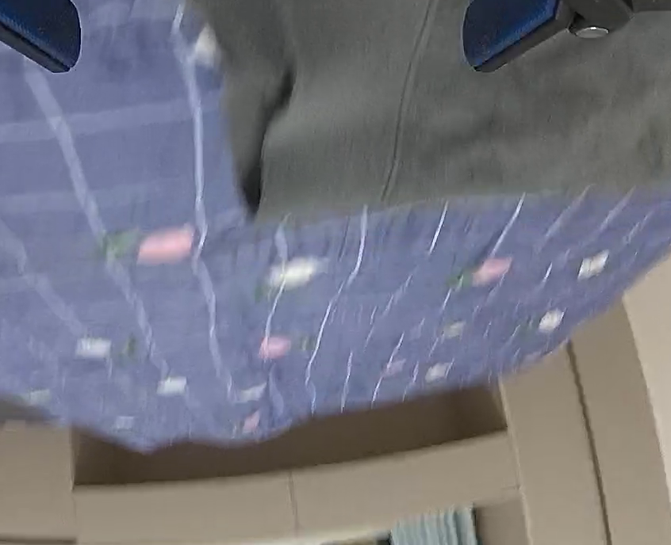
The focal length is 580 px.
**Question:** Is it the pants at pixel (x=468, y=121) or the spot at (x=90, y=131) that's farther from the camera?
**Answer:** The spot at (x=90, y=131)

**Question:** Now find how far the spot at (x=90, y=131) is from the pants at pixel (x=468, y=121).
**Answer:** ~17.6 cm

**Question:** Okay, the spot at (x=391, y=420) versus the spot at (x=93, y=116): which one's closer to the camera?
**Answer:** The spot at (x=93, y=116)

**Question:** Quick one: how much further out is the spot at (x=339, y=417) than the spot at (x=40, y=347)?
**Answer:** ~131.7 cm

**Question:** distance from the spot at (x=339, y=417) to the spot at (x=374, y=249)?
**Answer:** ~147.0 cm

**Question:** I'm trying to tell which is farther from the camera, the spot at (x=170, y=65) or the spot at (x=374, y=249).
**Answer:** The spot at (x=374, y=249)

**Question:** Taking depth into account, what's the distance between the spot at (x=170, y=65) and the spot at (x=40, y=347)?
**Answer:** ~44.5 cm

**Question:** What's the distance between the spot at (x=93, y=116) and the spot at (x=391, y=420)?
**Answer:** ~177.1 cm

